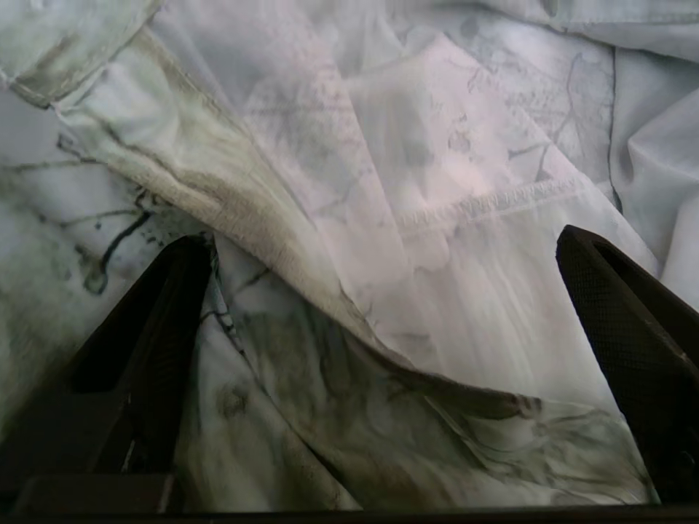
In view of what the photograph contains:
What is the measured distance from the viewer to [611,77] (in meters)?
0.22

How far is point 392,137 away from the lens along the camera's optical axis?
0.543 ft

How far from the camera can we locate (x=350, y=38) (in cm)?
17.1

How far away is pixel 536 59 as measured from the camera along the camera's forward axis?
0.21 m

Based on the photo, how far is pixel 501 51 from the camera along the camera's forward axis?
0.21 m

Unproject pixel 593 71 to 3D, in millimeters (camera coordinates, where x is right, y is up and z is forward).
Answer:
(109, 86, 215)

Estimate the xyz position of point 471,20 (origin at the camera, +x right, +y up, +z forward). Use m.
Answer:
(0.053, 0.106, 0.208)

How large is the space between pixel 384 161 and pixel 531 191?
5.9cm

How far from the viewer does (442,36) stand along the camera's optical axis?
0.19 metres

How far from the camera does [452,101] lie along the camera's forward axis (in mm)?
180

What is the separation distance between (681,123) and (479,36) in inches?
3.66

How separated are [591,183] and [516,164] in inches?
1.72

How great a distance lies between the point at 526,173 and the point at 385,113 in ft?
0.20

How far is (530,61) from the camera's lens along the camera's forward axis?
213 millimetres

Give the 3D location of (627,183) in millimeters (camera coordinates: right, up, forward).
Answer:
(118, 34, 203)

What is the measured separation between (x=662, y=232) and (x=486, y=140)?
0.08 meters

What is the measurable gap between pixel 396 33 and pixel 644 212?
4.89 inches

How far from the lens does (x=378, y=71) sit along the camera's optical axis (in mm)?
171
